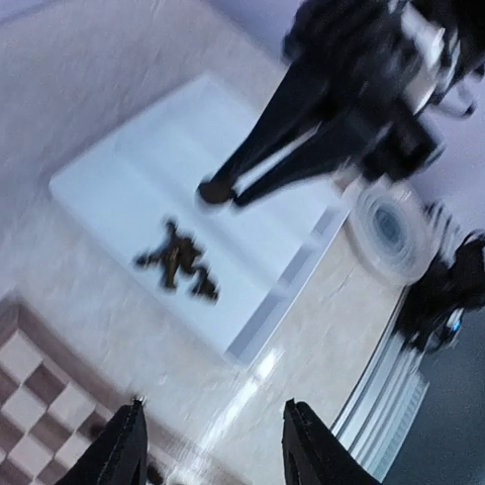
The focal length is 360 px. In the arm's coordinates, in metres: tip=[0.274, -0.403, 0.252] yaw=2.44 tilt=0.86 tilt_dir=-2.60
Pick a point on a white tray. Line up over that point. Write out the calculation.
White tray: pixel (134, 181)
Where the gripper would land: (120, 381)
Offset right in the picture: about 0.005 m
Offset up in the picture: about 0.212 m
Picture right, in the arm's axes = (cos(yaw), sin(yaw)) = (cos(2.44), sin(2.44)) = (-0.764, 0.645)
Picture up, in the arm's axes = (-sin(yaw), cos(yaw)) = (-0.645, -0.764)
Move = offset right * picture right + offset up * picture up = 0.005 * (-0.764, 0.645) + 0.212 * (-0.645, -0.764) = (-0.141, -0.159) m
Target = tip + move = (0.274, -0.403) + (-0.141, -0.159) = (0.133, -0.562) m
Length of the move = sqrt((-0.141)^2 + (-0.159)^2) = 0.213 m
Lined up to begin with (within 0.02 m)? 0.213 >= 0.02, so no
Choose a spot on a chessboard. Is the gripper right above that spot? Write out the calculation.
Chessboard: pixel (13, 409)
Where the gripper would land: (120, 381)
Offset right in the picture: about -0.098 m
Offset up in the picture: about -0.030 m
Picture right, in the arm's axes = (cos(yaw), sin(yaw)) = (cos(2.44), sin(2.44)) = (-0.764, 0.645)
Picture up, in the arm's axes = (-sin(yaw), cos(yaw)) = (-0.645, -0.764)
Move = offset right * picture right + offset up * picture up = -0.098 * (-0.764, 0.645) + (-0.030) * (-0.645, -0.764) = (0.094, -0.040) m
Target = tip + move = (0.274, -0.403) + (0.094, -0.040) = (0.368, -0.443) m
Length of the move = sqrt(0.094^2 + (-0.040)^2) = 0.102 m
Lined up (within 0.02 m)? 0.102 >= 0.02, so no
